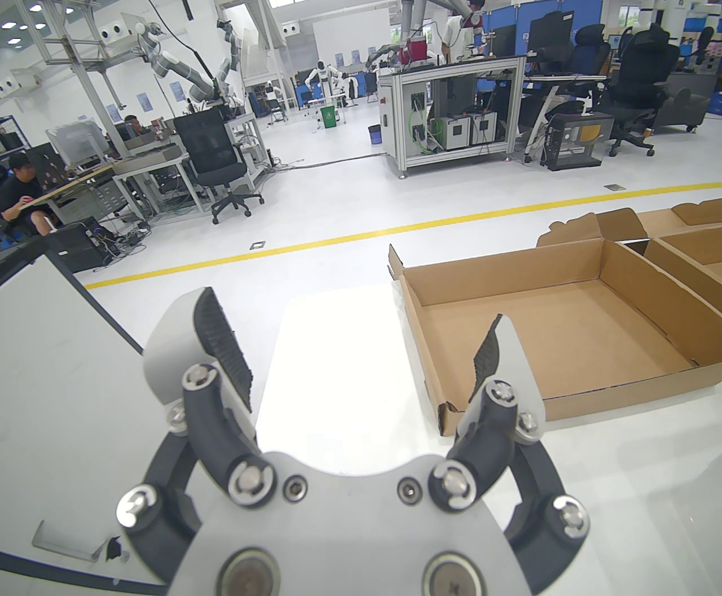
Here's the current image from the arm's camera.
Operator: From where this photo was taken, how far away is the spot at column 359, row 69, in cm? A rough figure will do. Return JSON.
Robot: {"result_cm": 541}
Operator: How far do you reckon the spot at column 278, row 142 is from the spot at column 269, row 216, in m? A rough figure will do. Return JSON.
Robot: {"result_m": 3.30}
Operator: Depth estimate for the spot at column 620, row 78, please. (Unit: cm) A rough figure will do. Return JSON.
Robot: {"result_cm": 247}
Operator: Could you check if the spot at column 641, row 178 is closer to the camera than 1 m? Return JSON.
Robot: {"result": false}
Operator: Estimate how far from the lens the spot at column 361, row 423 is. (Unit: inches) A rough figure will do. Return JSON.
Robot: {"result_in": 12}
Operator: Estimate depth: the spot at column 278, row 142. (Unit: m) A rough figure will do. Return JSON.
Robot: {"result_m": 5.22}
